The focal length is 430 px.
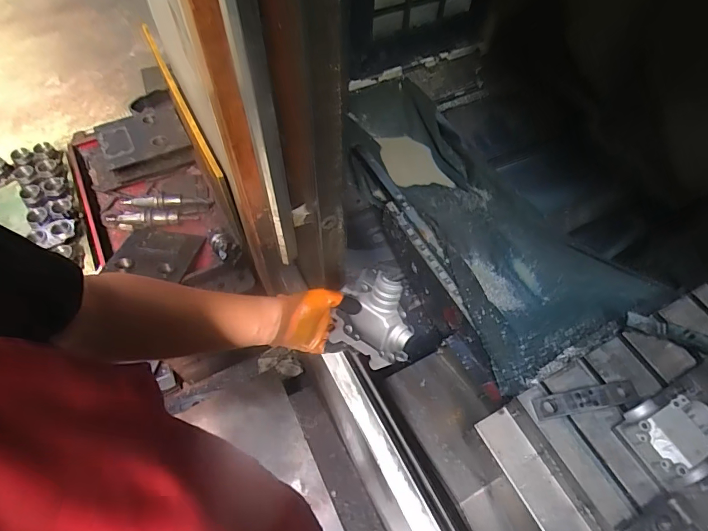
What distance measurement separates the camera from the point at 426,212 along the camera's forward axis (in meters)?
1.292

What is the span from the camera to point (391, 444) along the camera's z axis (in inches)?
32.57

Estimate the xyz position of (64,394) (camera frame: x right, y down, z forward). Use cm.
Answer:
(-17.5, 7.8, 26.1)

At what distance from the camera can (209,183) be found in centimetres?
144.4

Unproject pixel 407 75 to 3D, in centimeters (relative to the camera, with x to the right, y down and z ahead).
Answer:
(20.3, -71.5, 163.1)

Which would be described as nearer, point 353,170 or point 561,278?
point 561,278

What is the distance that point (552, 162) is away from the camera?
6.225 feet

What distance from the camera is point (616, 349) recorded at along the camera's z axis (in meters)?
0.887

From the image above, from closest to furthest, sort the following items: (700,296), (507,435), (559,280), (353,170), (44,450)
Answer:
1. (44,450)
2. (507,435)
3. (700,296)
4. (559,280)
5. (353,170)

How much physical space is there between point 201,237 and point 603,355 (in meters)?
1.098

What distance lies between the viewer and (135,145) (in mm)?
1488

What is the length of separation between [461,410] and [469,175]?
0.688 metres

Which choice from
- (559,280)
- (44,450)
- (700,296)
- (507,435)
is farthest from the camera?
(559,280)

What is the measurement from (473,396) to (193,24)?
3.220 ft

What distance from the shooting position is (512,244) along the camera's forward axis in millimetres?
1196

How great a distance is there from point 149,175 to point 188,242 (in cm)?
32.4

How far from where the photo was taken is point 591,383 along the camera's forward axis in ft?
2.770

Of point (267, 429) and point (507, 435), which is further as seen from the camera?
point (267, 429)

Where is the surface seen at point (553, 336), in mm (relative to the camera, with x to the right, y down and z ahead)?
(469, 166, 1018)

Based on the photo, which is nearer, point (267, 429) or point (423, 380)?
point (423, 380)

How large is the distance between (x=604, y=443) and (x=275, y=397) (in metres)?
1.003

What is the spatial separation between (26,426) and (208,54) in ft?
1.697

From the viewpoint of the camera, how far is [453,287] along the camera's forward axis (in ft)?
3.658
